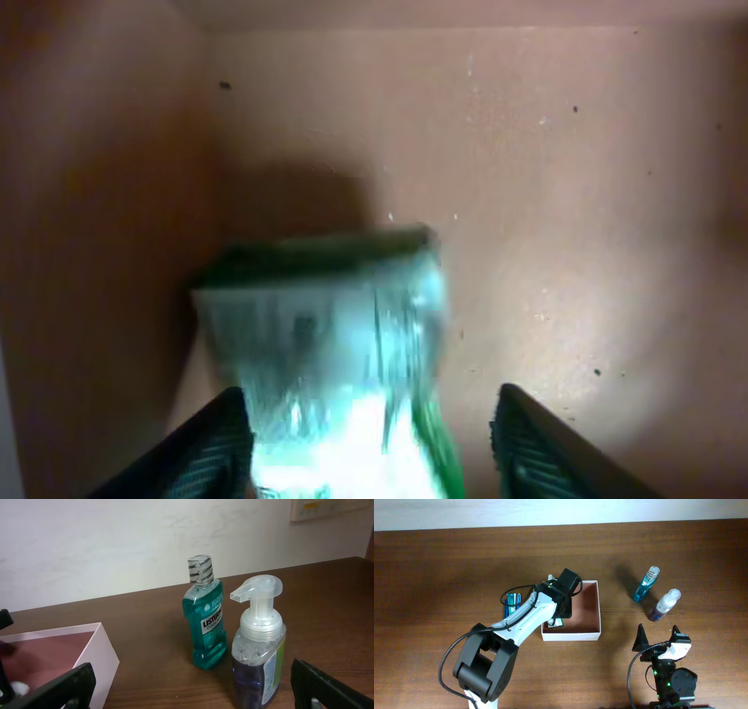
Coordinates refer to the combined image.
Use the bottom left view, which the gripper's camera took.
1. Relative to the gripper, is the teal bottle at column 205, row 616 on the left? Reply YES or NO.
NO
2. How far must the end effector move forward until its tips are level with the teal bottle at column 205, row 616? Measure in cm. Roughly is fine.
Close to 16 cm.
